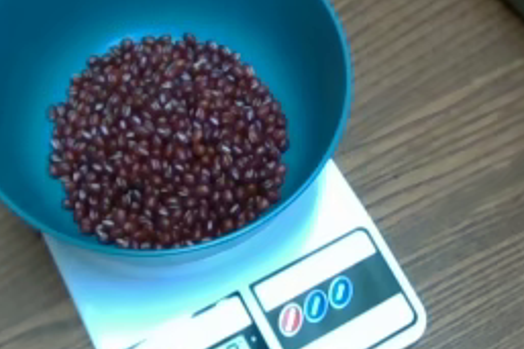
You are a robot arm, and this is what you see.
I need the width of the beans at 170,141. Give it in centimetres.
approx. 11.8 cm
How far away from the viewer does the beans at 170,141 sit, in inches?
approx. 12.9 in
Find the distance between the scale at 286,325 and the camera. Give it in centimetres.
approx. 32.8 cm
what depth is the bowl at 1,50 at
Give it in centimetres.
approx. 30.7 cm
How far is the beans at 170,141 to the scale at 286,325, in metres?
approx. 0.107 m
